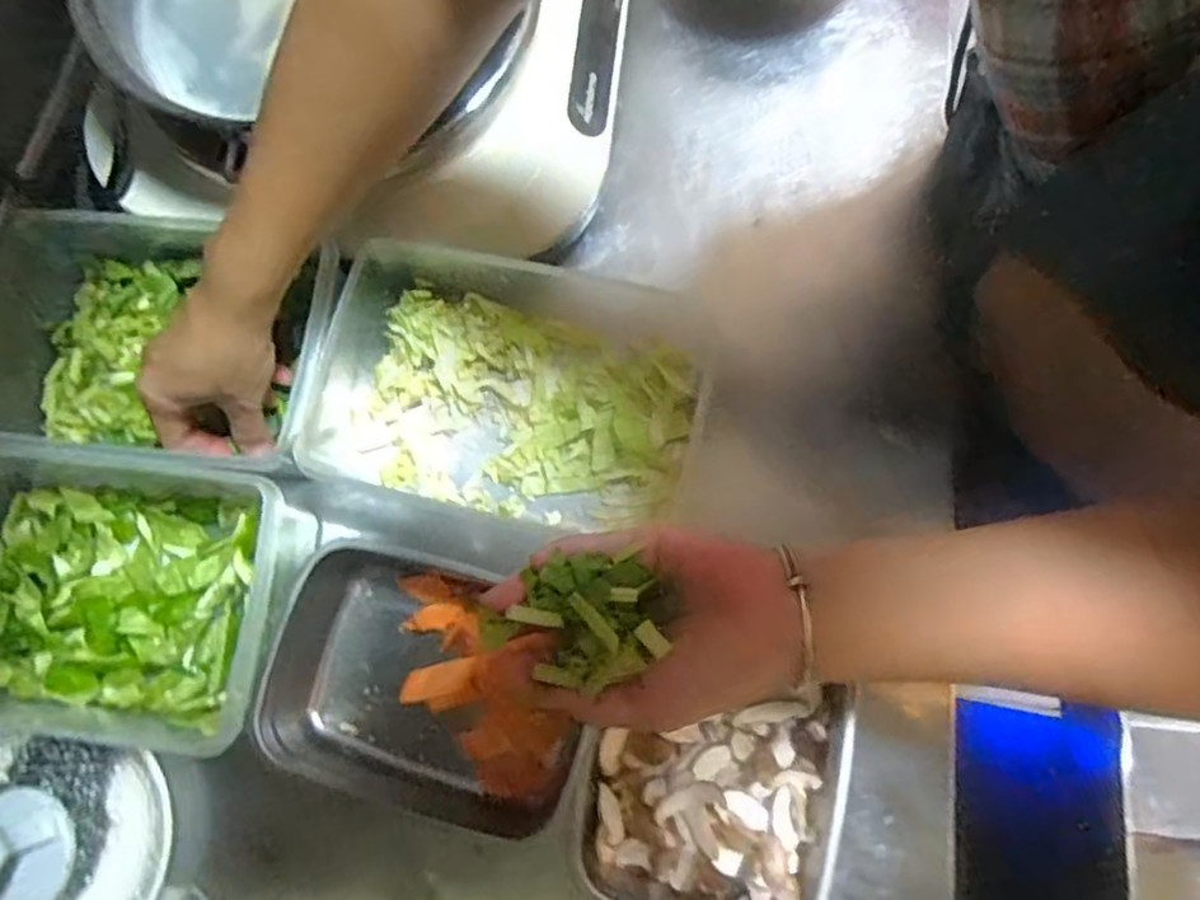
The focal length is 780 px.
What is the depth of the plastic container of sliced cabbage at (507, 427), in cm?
48.2
